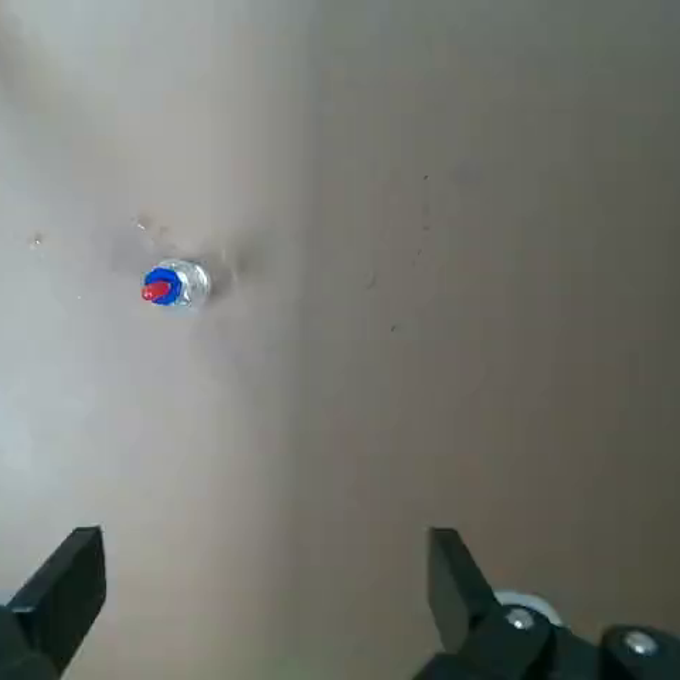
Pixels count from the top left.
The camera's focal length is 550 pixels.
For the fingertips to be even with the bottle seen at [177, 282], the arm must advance 37.8 cm.
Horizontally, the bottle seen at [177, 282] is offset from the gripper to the left.
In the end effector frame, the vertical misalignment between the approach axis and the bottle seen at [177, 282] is 6.8 cm up.
